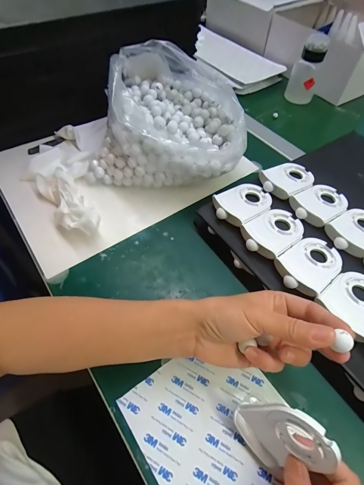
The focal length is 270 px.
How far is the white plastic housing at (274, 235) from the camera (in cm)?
34.8
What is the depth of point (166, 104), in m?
0.371
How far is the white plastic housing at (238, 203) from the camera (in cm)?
37.6
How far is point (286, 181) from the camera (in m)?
0.394
